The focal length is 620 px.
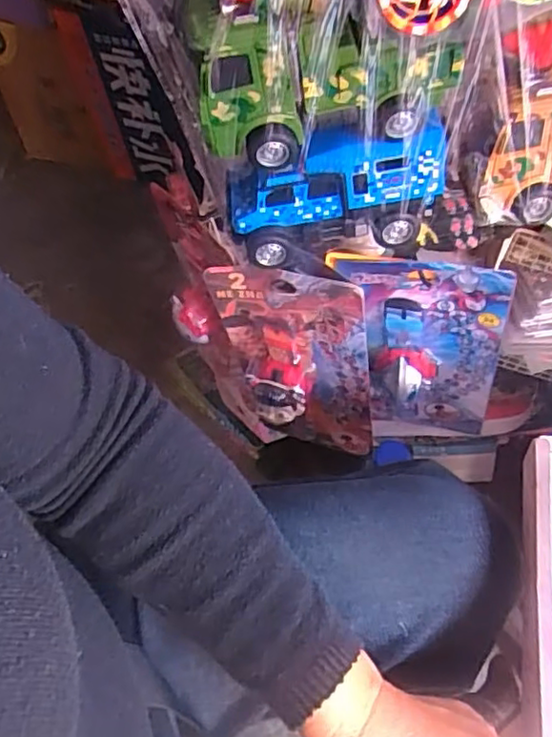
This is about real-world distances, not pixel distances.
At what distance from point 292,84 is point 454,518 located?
0.926ft

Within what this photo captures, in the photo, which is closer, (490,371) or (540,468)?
(540,468)

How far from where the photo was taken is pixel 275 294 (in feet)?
1.709

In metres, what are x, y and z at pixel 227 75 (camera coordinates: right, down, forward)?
(-0.027, -0.160, 0.331)

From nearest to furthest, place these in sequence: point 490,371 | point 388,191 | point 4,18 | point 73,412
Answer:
1. point 73,412
2. point 388,191
3. point 490,371
4. point 4,18

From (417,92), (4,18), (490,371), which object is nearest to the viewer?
(417,92)

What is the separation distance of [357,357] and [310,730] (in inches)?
12.38

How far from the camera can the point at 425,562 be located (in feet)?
1.290

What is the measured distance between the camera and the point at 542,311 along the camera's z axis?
24.42 inches

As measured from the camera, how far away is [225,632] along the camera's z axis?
12.05 inches

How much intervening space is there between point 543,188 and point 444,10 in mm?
163

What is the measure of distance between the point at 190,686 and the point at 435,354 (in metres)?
0.344

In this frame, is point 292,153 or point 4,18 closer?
point 292,153

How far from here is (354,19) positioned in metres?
0.295

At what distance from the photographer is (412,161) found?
1.208 ft

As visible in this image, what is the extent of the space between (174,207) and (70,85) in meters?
0.760

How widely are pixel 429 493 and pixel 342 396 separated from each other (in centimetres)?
20.0

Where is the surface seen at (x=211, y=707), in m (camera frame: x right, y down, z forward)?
(-0.042, 0.219, 0.416)

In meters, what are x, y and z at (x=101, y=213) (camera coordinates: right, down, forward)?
(-0.382, -0.342, 1.349)

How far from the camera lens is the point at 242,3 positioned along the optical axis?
290mm

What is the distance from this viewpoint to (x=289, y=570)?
0.319 m

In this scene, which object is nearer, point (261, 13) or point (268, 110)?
point (261, 13)

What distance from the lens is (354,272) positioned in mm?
499
